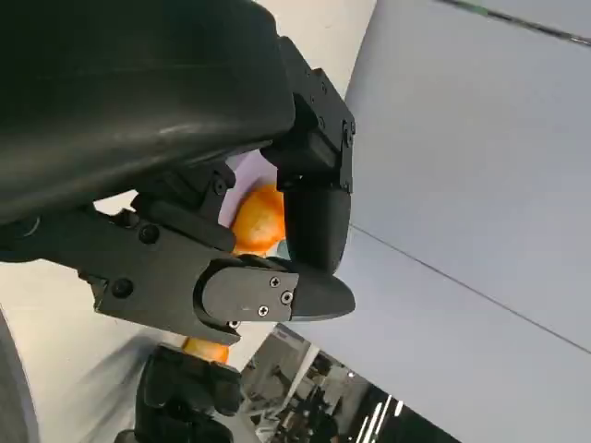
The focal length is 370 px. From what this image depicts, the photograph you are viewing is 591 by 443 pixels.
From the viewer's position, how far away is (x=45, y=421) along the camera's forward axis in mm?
260

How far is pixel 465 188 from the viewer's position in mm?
521

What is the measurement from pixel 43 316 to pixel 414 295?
53.9 cm

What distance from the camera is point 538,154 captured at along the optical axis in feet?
1.501

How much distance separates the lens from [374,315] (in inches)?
26.87

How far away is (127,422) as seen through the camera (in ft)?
1.250

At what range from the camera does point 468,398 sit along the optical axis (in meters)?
0.622

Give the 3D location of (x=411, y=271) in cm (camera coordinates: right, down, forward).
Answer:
(18.6, 8.3, 61.2)

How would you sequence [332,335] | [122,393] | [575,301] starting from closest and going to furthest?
[122,393]
[575,301]
[332,335]

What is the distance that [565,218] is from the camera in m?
0.462

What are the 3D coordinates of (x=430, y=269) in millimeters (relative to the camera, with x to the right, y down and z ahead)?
(211, 77, 589)

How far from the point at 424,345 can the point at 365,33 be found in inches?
20.72

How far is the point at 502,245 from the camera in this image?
516 millimetres

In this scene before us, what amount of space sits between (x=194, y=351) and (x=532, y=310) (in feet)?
1.547

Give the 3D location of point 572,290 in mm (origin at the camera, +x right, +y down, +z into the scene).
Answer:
(366, 91, 483)

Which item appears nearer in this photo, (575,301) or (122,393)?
(122,393)

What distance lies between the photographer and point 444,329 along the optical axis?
608mm

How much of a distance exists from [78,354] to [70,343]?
0.060ft

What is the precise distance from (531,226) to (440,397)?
35.8cm

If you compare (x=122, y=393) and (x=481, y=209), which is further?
(x=481, y=209)

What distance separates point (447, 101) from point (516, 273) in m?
0.265

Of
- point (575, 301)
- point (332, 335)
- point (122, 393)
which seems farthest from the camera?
point (332, 335)
